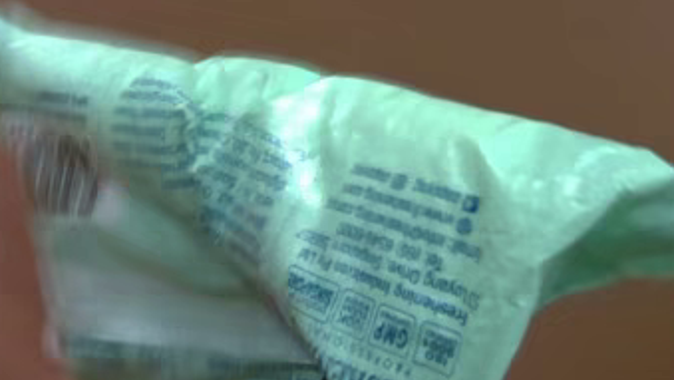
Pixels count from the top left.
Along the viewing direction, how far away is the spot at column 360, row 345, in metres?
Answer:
0.069 m
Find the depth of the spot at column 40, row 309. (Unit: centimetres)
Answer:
39.1 cm
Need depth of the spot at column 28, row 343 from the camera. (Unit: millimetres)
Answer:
371 mm
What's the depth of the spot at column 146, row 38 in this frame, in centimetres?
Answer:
45.9 cm
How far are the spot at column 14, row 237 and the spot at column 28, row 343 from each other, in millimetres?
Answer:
83 mm
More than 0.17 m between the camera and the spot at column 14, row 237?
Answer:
yes
